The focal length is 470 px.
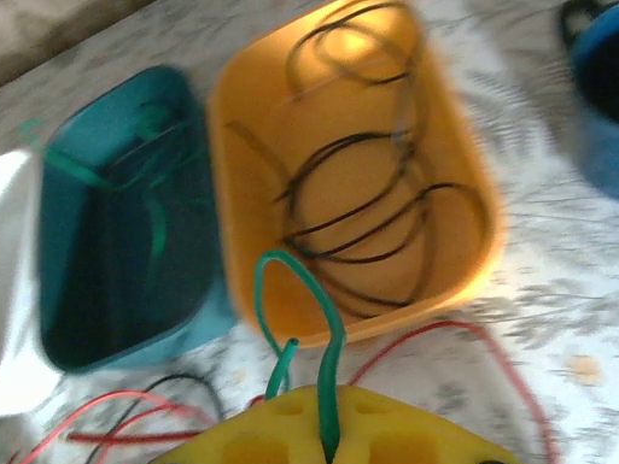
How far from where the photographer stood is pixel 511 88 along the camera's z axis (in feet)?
1.09

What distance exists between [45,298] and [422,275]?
28.0 cm

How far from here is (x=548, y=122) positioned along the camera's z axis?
1.025ft

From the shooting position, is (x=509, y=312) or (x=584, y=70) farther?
(x=509, y=312)

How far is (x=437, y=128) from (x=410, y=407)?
286 millimetres

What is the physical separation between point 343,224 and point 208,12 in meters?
0.32

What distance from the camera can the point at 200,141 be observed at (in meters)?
0.35

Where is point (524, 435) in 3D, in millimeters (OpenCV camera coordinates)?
(119, 112, 254)

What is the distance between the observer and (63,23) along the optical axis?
0.59 meters

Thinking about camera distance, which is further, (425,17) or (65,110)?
(65,110)

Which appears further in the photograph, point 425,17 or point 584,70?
point 425,17

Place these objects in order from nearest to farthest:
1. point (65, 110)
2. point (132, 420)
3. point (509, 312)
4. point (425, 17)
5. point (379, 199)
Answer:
point (509, 312)
point (379, 199)
point (132, 420)
point (425, 17)
point (65, 110)

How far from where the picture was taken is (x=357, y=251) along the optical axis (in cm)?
33.3

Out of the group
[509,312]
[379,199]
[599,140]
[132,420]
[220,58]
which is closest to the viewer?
[599,140]

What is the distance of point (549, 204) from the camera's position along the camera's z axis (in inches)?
11.55

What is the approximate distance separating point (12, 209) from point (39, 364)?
215mm

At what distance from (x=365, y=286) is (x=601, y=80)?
0.613 ft

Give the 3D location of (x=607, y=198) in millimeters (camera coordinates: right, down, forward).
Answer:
(182, -21, 280)

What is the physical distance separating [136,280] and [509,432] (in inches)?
12.14

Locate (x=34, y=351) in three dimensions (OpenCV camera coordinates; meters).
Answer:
(-0.217, 0.094, 0.375)

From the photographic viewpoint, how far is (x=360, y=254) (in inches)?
13.03

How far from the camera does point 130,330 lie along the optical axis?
15.41 inches

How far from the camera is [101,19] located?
59.7 cm
